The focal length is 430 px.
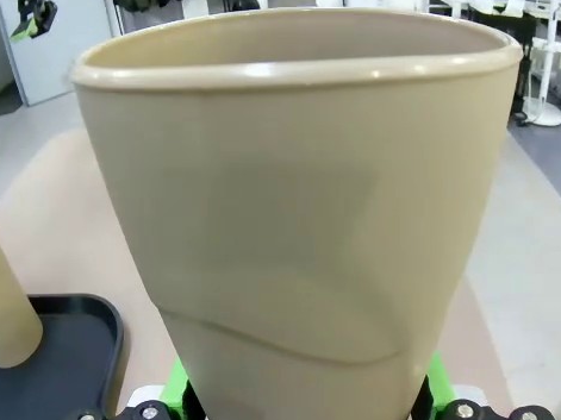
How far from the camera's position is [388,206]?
6.2 cm

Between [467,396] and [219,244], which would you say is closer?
[219,244]

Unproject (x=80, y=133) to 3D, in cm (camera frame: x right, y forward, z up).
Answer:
(-35.2, 69.5, 13.6)

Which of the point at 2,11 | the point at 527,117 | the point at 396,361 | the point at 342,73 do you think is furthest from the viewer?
the point at 2,11

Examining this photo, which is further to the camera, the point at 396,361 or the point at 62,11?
the point at 62,11

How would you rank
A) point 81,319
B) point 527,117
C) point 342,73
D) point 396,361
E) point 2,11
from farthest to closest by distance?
1. point 2,11
2. point 527,117
3. point 81,319
4. point 396,361
5. point 342,73

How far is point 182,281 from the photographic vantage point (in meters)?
0.073

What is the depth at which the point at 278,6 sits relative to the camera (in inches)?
140.30

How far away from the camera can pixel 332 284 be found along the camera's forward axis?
6.8 cm

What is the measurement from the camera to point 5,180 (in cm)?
253.5

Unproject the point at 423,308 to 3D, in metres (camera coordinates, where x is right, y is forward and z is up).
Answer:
(0.028, 0.079, -0.019)

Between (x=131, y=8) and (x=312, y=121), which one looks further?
(x=131, y=8)

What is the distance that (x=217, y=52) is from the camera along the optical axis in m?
0.107

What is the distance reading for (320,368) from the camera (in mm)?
80

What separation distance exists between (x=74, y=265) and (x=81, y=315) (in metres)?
0.079

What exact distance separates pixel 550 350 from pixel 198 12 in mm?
3662

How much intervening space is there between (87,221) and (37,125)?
341.9 cm

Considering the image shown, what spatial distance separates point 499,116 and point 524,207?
1950 millimetres

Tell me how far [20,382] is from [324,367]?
1.099 ft

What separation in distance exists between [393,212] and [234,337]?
3.8 cm

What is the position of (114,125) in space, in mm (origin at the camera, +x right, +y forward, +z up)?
(-25, 62, 13)

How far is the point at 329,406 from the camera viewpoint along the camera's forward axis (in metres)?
0.089

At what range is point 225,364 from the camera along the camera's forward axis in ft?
0.276
